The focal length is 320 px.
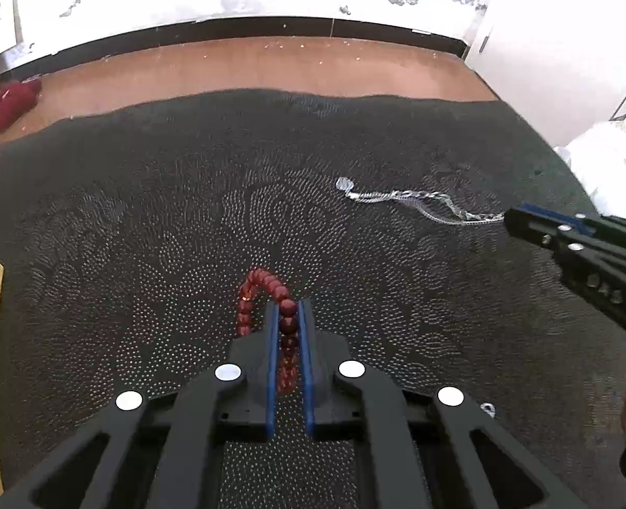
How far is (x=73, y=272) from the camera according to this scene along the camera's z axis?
0.169 metres

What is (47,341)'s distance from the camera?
0.144 m

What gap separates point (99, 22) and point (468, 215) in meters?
1.479

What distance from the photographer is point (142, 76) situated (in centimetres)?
93.8

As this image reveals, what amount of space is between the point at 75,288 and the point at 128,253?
0.046 metres

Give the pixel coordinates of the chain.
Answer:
(404, 197)

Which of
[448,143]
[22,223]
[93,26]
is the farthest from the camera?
[93,26]

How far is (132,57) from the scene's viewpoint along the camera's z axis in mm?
992

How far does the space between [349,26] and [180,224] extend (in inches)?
57.30

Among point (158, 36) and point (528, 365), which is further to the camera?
point (158, 36)

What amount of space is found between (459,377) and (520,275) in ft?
0.365

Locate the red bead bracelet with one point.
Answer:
(265, 296)

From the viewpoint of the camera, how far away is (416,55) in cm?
130.6

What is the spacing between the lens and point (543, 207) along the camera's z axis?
0.908 feet

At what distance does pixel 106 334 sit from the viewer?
0.516ft

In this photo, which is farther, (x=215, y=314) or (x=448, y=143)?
(x=448, y=143)

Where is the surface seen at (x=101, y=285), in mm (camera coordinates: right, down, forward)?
(-134, 22, 170)

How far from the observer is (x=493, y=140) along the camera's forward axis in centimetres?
31.2

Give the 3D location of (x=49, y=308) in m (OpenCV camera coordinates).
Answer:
(-0.172, 0.040, 0.154)
